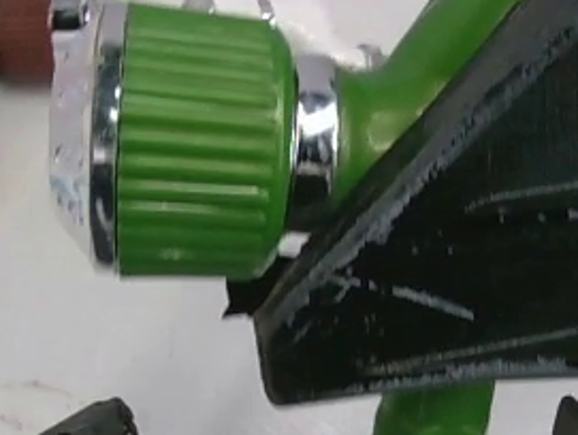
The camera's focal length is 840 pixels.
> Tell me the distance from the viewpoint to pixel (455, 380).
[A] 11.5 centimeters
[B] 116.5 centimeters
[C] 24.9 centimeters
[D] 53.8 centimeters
A
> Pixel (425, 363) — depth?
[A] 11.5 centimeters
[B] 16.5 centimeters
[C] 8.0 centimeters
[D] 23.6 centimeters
A
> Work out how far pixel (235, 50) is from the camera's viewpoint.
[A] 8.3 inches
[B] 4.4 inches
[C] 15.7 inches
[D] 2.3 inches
B
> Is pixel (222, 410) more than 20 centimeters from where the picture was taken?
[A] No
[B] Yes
B
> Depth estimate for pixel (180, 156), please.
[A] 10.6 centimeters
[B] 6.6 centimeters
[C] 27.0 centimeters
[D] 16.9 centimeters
A
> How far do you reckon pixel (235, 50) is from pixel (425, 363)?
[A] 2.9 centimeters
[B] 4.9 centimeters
B
